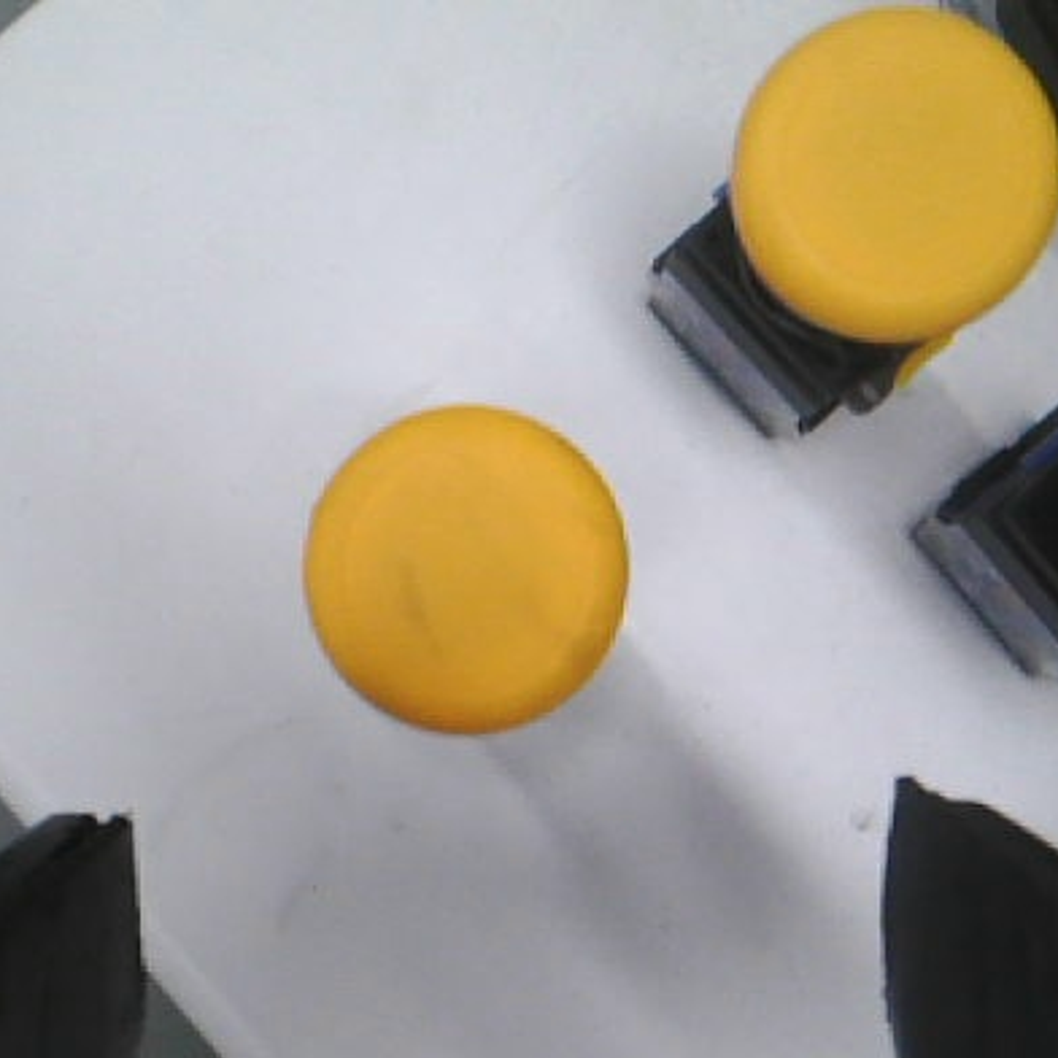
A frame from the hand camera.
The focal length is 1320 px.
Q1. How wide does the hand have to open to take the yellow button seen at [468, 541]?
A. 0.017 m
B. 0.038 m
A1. B.

